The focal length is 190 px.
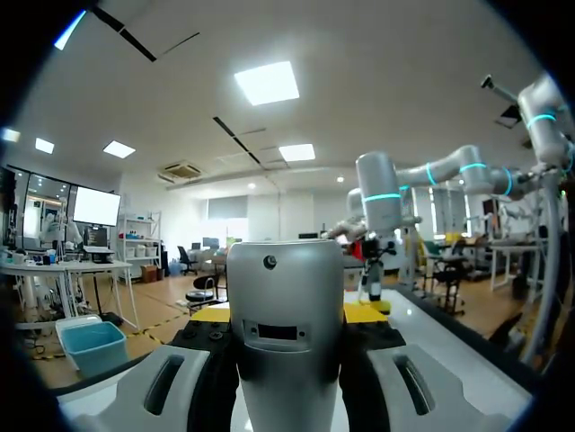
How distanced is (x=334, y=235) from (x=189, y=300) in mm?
1623

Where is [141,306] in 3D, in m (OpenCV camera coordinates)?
(-2.178, 1.212, 1.911)

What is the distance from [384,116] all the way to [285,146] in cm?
177.5

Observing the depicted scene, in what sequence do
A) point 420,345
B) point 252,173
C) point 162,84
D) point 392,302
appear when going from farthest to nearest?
point 252,173 → point 162,84 → point 392,302 → point 420,345

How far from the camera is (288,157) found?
143.94 inches

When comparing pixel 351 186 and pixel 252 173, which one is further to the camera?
pixel 351 186

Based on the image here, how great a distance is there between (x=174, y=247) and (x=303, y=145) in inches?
178.39

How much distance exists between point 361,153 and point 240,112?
2.425m

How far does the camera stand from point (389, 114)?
2.105 meters

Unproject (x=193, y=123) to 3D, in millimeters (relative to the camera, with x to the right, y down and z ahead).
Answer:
(-1414, -1420, 2206)

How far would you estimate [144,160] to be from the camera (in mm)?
2922

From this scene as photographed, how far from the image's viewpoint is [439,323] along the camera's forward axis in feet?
1.032

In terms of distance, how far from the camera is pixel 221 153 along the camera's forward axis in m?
3.274

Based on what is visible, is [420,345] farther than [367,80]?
No

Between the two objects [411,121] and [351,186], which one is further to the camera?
[351,186]

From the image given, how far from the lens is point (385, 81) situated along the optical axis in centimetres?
149.1

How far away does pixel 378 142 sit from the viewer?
2937 millimetres

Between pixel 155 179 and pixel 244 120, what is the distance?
345.5 centimetres

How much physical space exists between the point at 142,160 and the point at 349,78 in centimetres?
397.5

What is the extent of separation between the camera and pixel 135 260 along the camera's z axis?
3.397m

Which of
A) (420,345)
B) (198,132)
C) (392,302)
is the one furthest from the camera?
(198,132)

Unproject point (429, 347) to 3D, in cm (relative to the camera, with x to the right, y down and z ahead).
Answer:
(26.7, 24.3, 23.5)

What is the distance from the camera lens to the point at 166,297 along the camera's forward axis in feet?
8.382
